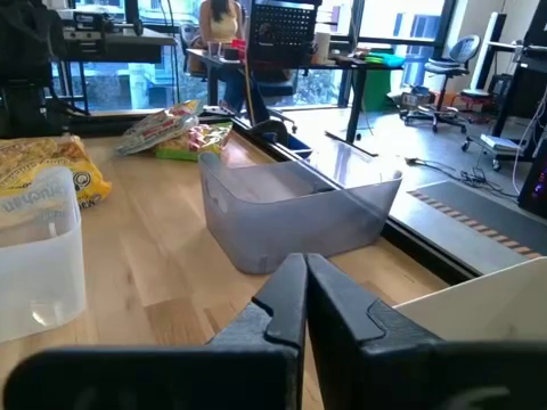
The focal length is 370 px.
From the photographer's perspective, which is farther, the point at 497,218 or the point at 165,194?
the point at 497,218

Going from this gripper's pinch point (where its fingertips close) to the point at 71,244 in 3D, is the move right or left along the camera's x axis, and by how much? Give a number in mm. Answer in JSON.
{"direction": "left", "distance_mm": 150}

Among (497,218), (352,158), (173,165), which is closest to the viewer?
(352,158)

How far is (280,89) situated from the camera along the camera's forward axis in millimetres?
3487

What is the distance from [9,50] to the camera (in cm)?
43.1

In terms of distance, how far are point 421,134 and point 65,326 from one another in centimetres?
411.7

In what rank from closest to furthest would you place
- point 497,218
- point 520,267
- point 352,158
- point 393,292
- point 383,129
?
1. point 520,267
2. point 393,292
3. point 352,158
4. point 497,218
5. point 383,129

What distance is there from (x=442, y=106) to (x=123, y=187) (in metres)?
4.727

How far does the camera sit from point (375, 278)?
364 millimetres

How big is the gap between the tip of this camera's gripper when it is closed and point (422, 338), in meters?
0.053

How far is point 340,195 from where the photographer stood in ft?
1.128

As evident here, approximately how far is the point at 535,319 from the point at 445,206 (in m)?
2.387

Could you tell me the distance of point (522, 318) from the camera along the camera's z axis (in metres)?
0.260

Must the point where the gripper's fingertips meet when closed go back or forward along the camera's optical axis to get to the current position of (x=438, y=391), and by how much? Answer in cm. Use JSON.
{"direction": "back", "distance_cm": 7.1}

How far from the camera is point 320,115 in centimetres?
419.1

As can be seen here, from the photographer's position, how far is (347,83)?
4.444 metres

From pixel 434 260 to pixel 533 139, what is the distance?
11.302 feet

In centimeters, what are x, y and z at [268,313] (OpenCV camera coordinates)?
(-0.1, 2.0, 6.8)

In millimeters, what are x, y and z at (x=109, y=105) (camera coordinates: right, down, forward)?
(-1509, -920, 3389)

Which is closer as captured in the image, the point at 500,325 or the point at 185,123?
the point at 500,325

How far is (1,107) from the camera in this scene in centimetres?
63.0

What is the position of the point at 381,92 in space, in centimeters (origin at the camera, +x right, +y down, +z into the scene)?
(132.2, -137.8, 453.0)

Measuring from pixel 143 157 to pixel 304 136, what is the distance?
3.030 meters

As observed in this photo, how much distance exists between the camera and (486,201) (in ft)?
8.459

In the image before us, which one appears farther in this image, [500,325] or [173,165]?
[173,165]

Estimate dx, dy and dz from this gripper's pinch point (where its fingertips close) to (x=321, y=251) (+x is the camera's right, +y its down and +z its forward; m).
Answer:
(0.039, 0.028, 0.268)

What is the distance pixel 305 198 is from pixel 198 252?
0.132 metres
